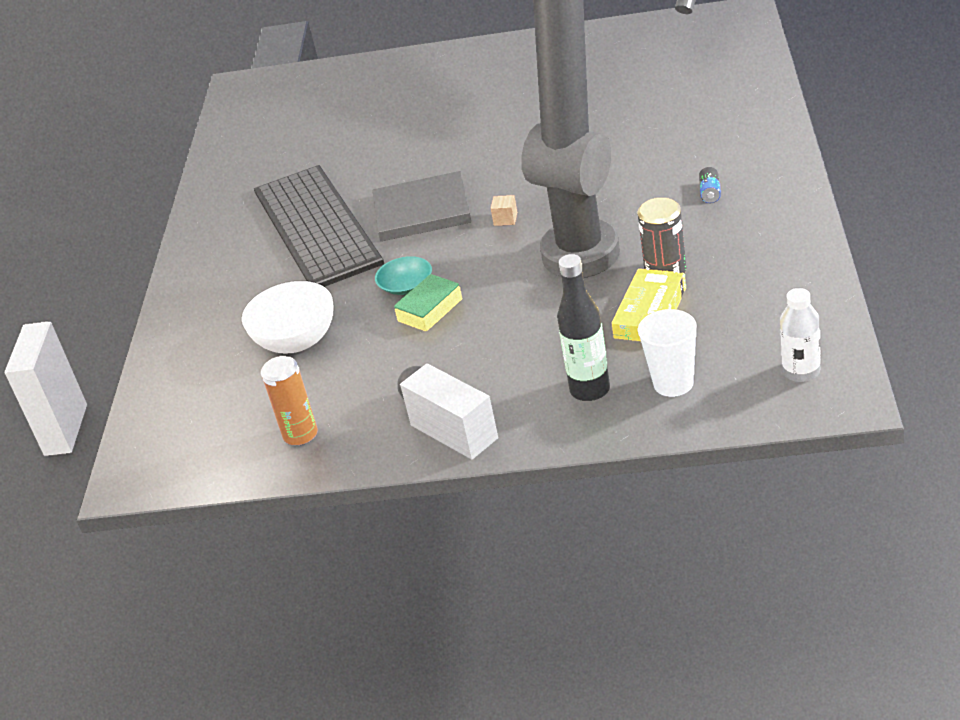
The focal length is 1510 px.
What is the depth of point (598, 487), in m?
3.29
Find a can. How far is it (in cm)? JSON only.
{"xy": [289, 400], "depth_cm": 216.6}
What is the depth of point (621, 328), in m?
2.28
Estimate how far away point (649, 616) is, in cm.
298.6
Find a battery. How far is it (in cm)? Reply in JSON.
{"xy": [709, 185], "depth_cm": 251.0}
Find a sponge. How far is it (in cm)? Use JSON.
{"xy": [428, 302], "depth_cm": 239.0}
